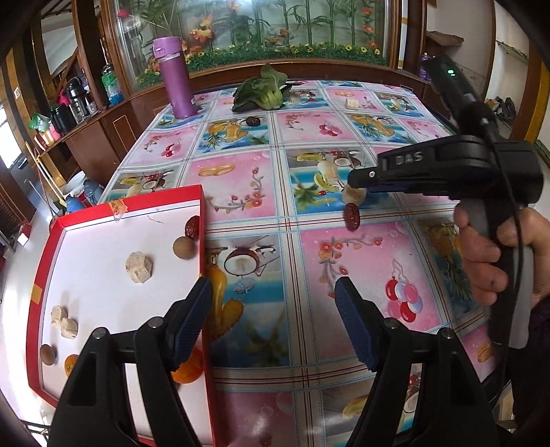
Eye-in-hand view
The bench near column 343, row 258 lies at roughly 192 millimeters from the camera.
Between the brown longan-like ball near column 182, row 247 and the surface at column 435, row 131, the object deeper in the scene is the surface at column 435, row 131.
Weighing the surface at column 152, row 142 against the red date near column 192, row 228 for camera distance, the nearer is the red date near column 192, row 228.
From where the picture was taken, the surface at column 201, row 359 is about 121 millimeters away.
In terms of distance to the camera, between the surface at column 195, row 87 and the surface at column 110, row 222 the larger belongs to the surface at column 195, row 87.
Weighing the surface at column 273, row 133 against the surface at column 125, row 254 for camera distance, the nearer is the surface at column 125, row 254.
